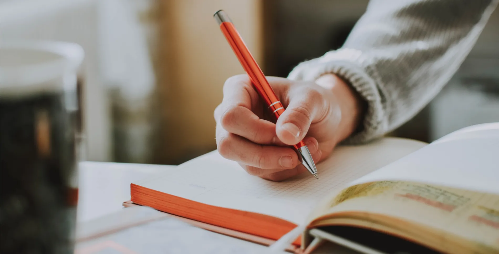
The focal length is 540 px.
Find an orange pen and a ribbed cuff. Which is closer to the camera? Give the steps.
Orange pen: at (259, 82), depth ≈ 37.0 cm
Ribbed cuff: at (358, 80), depth ≈ 45.3 cm
Comparison: 37.0 < 45.3
Closer: orange pen
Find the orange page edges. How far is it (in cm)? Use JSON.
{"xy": [213, 213], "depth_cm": 31.1}
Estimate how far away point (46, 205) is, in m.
0.207
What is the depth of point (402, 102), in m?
0.495
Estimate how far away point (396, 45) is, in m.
0.502
